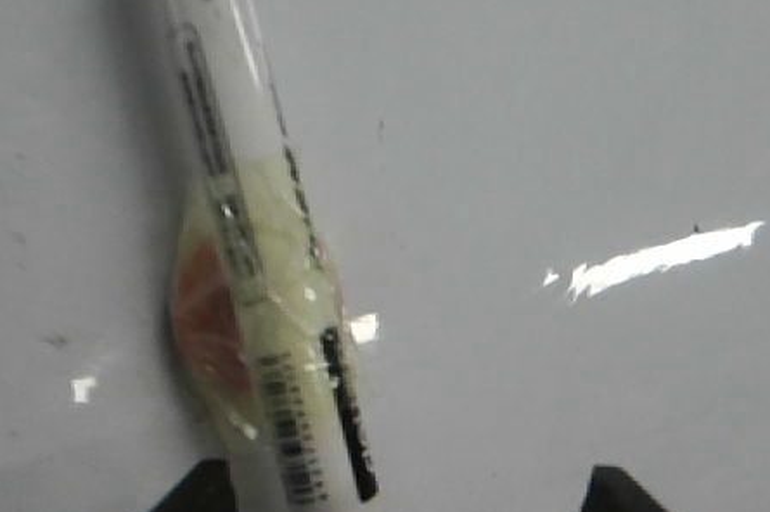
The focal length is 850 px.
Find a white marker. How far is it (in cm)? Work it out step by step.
Position in the image: (284, 293)
Endpoints: (233, 301), (327, 276)
Span in pixels = sqrt((327 - 233)^2 + (301 - 276)^2) = 97 px
Real span ≈ 1.6 cm
Depth = focal length * real span / span in pixels = 850 * 1.6 / 97 = 14.0 cm
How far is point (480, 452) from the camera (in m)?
0.177
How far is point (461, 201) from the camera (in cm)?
17.9
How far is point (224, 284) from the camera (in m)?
0.144
